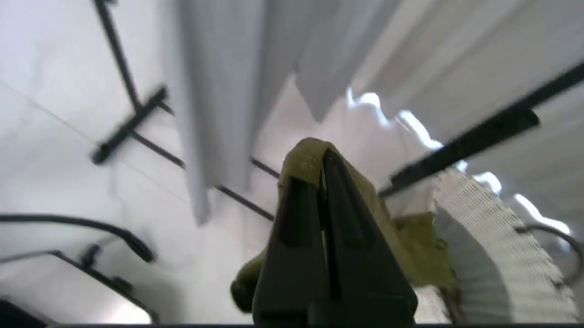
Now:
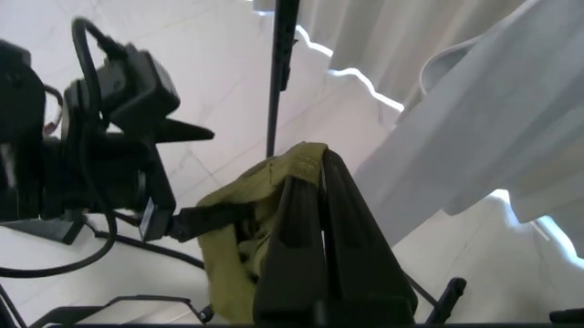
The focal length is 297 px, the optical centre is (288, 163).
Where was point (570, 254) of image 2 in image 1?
[424, 138]
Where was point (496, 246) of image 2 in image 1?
[370, 144]
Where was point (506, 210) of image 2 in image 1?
[377, 112]
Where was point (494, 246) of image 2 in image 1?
[368, 144]
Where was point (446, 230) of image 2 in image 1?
[328, 137]
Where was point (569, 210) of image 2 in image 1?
[420, 101]
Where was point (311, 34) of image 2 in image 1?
out of view
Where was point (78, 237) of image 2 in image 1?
out of view
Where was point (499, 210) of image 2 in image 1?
[371, 113]
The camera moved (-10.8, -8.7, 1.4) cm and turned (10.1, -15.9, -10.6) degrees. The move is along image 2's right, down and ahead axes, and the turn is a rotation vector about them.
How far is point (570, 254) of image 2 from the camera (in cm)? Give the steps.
Same point in image 1: (424, 138)
Lens distortion: too large to triangulate
Estimated depth ≈ 107.8 cm
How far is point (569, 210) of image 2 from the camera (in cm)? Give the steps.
Same point in image 1: (420, 101)
Lens distortion: too large to triangulate
Estimated depth ≈ 100.3 cm
